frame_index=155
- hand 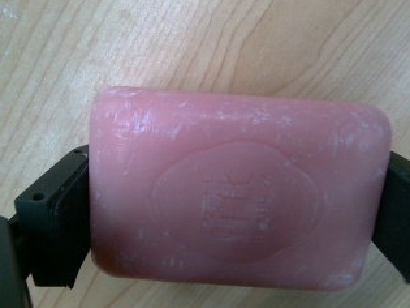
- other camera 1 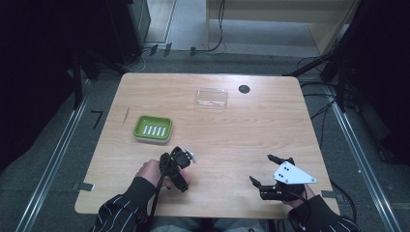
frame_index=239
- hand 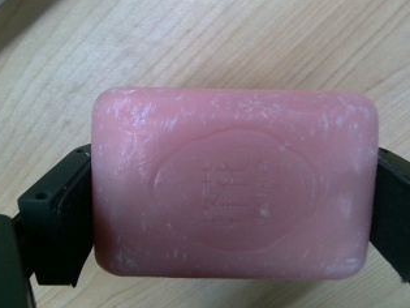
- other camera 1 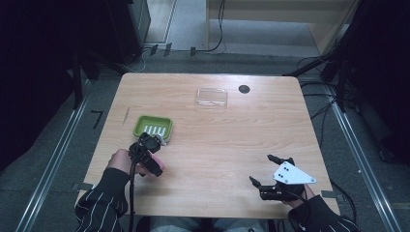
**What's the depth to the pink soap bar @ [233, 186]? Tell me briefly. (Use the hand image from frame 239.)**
Around 0.070 metres.

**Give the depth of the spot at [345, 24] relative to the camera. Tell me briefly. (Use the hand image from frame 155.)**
Somewhere near 0.091 metres.

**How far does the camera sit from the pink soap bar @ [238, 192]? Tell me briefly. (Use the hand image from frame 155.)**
Depth: 0.067 metres.

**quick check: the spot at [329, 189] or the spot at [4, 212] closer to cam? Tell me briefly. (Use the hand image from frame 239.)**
The spot at [329, 189] is closer to the camera.

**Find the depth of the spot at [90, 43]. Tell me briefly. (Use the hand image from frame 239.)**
Its depth is about 0.115 metres.

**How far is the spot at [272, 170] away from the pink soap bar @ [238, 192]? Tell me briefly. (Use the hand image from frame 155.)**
0.009 metres

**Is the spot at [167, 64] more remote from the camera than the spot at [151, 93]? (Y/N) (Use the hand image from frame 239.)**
Y

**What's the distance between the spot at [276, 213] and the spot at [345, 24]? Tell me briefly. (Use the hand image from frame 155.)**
I'd say 0.067 metres.

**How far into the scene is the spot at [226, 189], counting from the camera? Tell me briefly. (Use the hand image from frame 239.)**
About 0.071 metres from the camera.

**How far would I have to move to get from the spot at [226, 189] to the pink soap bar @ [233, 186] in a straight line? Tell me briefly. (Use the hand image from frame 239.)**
0.002 metres

